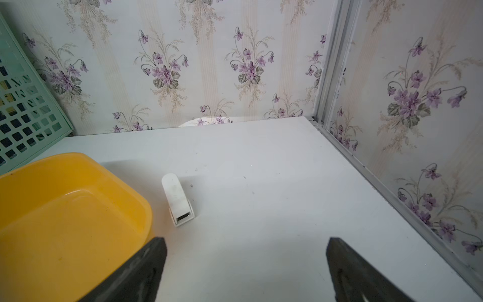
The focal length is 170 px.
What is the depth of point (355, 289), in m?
0.07
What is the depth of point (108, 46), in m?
0.38
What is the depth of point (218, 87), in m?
0.46
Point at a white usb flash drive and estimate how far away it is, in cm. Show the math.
Location: (180, 205)
Endpoints: (166, 174), (185, 222)
Size in the image = sqrt((185 - 166)^2 + (222 - 174)^2) = 52 px
Actual size ≈ 6.7 cm
Depth = focal length * actual size / size in the image = 170 * 6.7 / 52 = 21.9 cm
